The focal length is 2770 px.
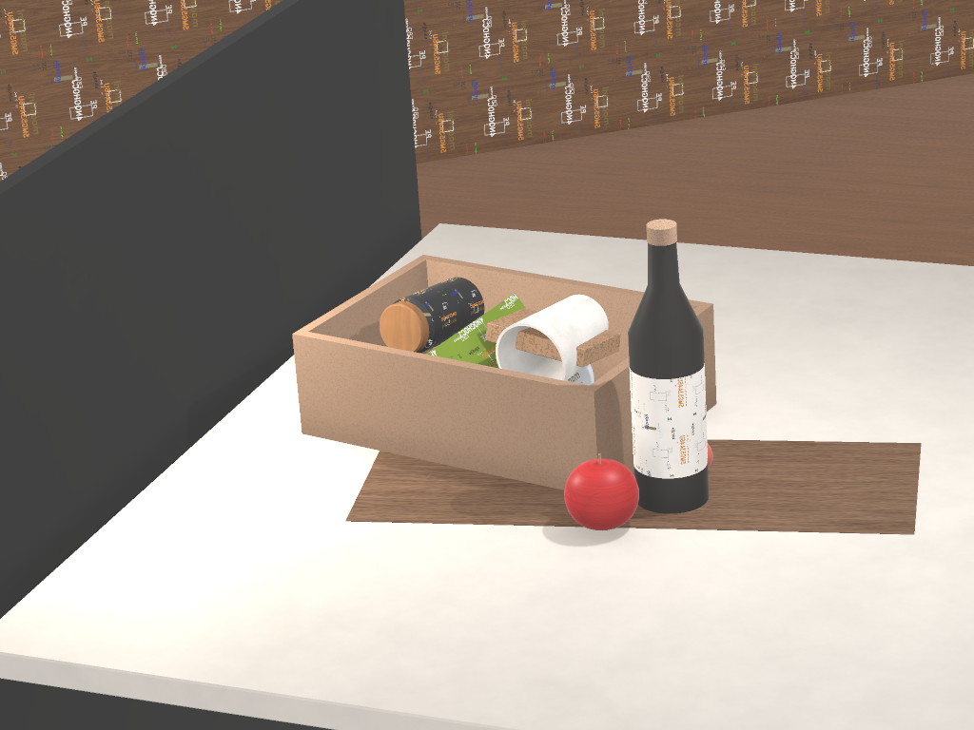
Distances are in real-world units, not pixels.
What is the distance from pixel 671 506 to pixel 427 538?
0.821 feet

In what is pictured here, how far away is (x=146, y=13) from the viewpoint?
5780mm

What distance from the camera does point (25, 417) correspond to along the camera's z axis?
9.129 ft

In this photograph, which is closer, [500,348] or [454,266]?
[500,348]

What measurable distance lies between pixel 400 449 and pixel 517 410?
17.1 centimetres

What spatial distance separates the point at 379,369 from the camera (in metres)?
2.973

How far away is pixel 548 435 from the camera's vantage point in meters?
2.881

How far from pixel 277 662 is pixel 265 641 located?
46 millimetres

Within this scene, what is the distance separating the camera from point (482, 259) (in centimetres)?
352.8

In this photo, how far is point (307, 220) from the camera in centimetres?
335.8

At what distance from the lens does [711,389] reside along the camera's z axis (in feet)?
10.026

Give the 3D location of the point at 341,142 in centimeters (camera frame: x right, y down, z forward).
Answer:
(-17.9, -27.6, 342.9)

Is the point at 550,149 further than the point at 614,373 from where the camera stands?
Yes

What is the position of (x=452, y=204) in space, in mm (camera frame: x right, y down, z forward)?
(-73, -337, 5830)

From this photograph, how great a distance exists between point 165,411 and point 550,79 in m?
3.168

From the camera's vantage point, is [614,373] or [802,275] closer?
[614,373]

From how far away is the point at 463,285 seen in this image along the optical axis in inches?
122.80
